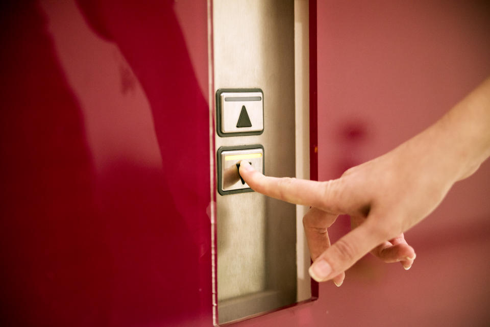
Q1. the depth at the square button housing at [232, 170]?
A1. 449 millimetres.

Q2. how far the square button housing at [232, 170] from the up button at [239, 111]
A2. 43 millimetres.

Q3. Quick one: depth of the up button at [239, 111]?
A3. 448 millimetres.

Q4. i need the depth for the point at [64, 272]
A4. 393 millimetres.

